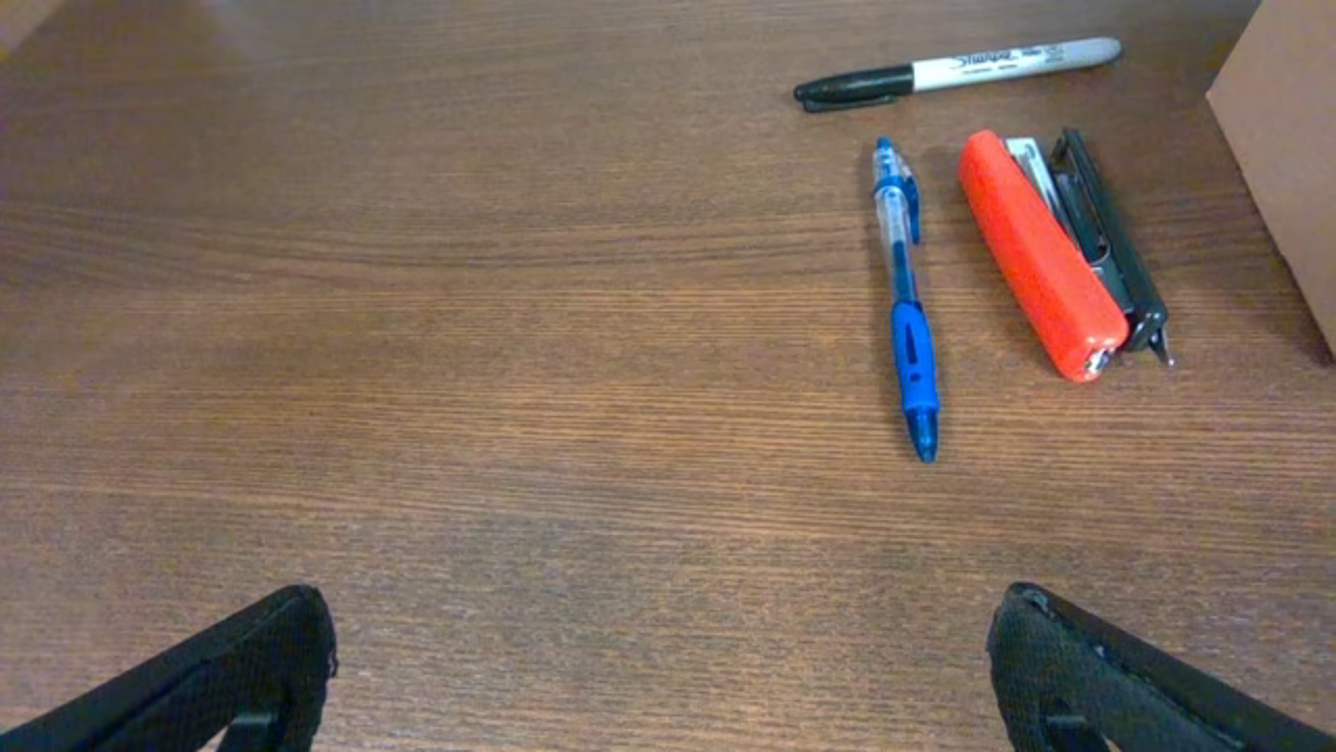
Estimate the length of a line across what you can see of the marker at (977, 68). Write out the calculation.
True size ~ 13.6 cm
Endpoints: (799, 99), (1120, 44)
Size in the image = sqrt((1120 - 799)**2 + (99 - 44)**2) = 326 px
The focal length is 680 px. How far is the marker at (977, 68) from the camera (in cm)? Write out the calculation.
Distance from the camera = focal length * true size / size in the image = 680 * 13.6 / 326 = 28.4 cm
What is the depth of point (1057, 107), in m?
0.283
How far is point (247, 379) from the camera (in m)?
0.271
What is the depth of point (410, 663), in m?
0.201
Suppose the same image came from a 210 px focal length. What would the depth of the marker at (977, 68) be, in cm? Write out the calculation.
Distance from the camera = focal length * true size / size in the image = 210 * 13.6 / 326 = 8.8 cm
